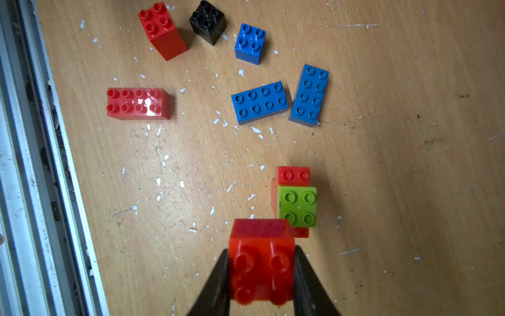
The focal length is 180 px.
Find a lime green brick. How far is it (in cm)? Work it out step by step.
Location: (297, 204)
Opposite edges: (277, 206), (316, 207)
Size in pixels = √((316 − 277)² + (207 − 206)²) = 39 px
Real size ≈ 3.2 cm
Distance from the camera = focal length × real size ÷ size in pixels = 180 × 3.2 ÷ 39 = 14.8 cm
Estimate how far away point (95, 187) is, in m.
0.223
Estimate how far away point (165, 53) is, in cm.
21.9
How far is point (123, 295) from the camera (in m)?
0.217
